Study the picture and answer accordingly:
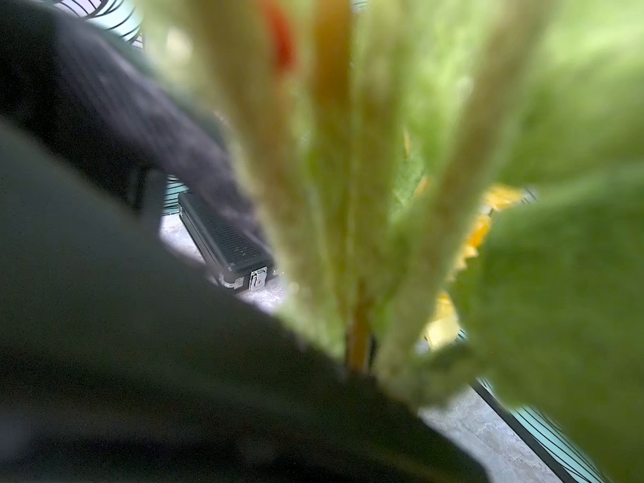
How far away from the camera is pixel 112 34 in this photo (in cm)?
5.9

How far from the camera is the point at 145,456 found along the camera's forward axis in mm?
37

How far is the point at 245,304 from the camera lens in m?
0.04

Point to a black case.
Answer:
(232, 246)

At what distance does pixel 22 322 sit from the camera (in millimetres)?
27

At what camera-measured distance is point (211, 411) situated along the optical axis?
35 mm

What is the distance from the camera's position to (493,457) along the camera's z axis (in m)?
0.07

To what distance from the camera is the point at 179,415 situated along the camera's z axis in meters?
0.04

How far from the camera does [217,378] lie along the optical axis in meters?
0.04

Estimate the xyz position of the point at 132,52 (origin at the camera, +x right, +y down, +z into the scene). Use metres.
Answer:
(-0.040, -0.038, 0.060)

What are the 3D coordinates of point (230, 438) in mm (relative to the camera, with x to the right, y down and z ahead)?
(-12, 25, 38)
